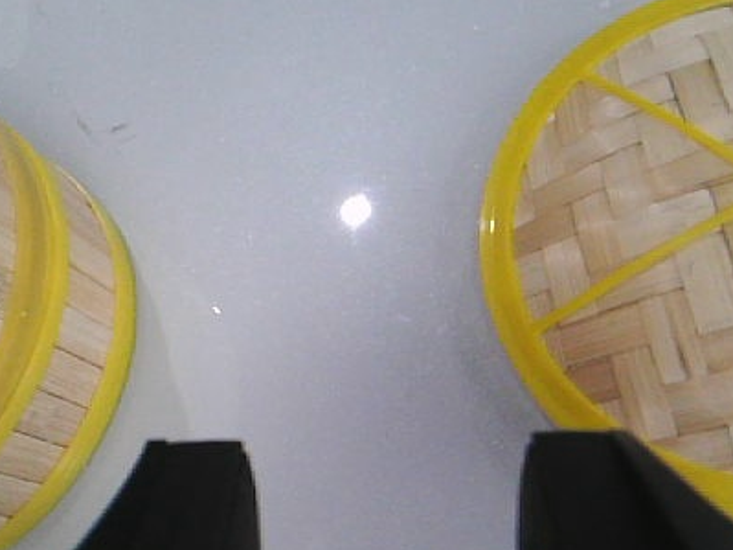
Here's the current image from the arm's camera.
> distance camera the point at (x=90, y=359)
The depth is 0.391 m.
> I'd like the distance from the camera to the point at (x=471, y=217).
Around 0.399 m.
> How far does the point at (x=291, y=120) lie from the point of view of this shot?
Looks like 0.446 m.
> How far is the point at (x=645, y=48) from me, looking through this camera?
Maybe 0.377 m.
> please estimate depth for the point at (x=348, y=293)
The depth is 0.402 m.
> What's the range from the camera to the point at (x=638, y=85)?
Roughly 0.367 m from the viewpoint.
